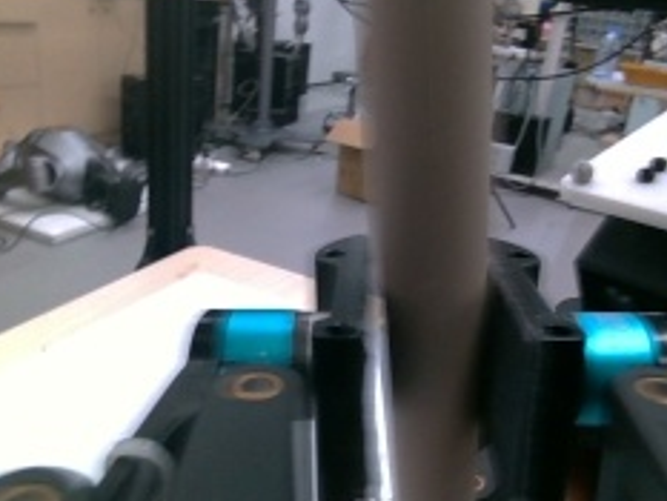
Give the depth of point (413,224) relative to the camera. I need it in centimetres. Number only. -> 8.4
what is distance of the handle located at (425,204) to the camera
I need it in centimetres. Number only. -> 8.2
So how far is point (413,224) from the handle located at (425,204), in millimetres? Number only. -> 3
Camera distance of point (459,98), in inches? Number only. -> 3.0
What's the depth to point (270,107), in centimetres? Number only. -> 395.9
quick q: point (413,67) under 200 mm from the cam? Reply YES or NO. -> YES
